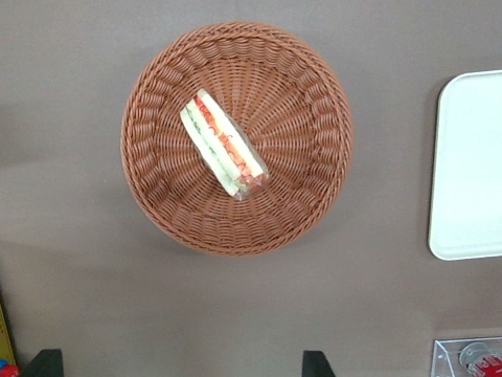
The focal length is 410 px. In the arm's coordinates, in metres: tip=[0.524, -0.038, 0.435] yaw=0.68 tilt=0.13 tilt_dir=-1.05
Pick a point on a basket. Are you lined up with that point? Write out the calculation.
Basket: pixel (270, 82)
Spot straight below the gripper: (211, 177)
Error right in the image ≈ 0.078 m
Error up in the image ≈ 0.125 m
Image right, in the arm's axes = (cos(yaw), sin(yaw)) = (cos(0.68), sin(0.68)) = (0.778, 0.629)
Image up, in the arm's axes = (-sin(yaw), cos(yaw)) = (-0.629, 0.778)
Move = error right * image right + error up * image up = 0.078 * (0.778, 0.629) + 0.125 * (-0.629, 0.778) = (-0.018, 0.146) m
Target = tip + move = (0.524, -0.038) + (-0.018, 0.146) = (0.506, 0.108) m
Length of the move = sqrt((-0.018)^2 + 0.146^2) = 0.147 m
Lined up (within 0.02 m)? 0.147 >= 0.02, so no
